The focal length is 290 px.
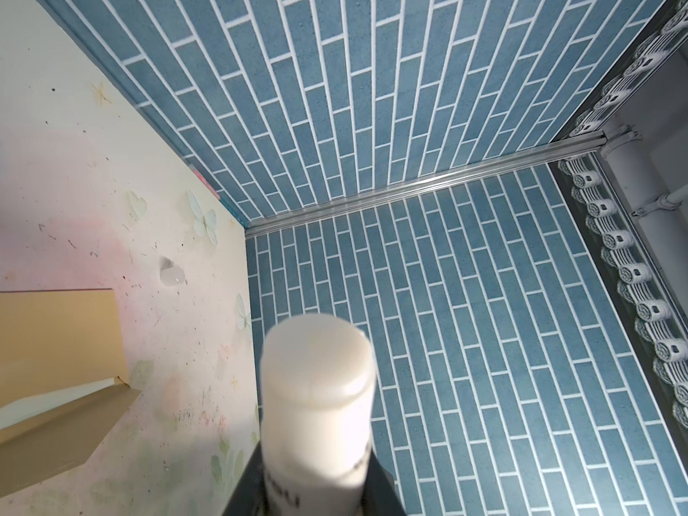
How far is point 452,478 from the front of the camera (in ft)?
2.053

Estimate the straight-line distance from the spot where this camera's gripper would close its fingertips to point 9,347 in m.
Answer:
0.283

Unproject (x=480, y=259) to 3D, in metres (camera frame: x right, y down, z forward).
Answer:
(0.333, 0.011, 0.769)

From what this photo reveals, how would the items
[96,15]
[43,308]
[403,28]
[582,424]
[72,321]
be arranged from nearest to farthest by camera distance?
[43,308] → [72,321] → [96,15] → [403,28] → [582,424]

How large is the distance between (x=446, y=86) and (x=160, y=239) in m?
0.565

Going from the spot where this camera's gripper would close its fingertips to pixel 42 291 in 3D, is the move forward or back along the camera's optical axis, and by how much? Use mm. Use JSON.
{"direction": "forward", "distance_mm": 147}

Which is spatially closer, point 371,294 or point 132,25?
point 132,25

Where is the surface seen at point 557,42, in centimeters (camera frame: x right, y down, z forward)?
(35.0, -33.2, 56.3)

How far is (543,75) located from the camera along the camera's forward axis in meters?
0.617

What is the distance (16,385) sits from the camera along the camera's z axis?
197mm

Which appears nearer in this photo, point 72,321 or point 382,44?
point 72,321

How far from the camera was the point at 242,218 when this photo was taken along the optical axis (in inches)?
31.87

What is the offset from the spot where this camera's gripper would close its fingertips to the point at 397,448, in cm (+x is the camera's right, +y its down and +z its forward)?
(13.1, 35.1, 56.1)

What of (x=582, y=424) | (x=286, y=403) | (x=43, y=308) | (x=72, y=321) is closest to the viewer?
(x=286, y=403)

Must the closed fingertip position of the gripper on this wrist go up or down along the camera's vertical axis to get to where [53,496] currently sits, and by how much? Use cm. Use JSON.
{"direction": "down", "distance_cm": 13.2}

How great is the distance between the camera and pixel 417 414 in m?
0.669

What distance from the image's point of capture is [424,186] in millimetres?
831

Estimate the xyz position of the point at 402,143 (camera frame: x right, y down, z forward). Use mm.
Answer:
(126, -237, 699)

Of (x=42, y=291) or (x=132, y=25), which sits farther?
(x=132, y=25)

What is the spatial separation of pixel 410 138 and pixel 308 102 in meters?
0.255

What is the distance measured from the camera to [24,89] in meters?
0.265

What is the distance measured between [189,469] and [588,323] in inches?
33.14

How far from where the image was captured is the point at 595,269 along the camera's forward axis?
0.741m

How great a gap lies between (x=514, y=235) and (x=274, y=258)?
62.9cm

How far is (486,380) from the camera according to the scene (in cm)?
68.2

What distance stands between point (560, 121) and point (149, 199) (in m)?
0.881

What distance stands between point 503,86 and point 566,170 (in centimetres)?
34.5
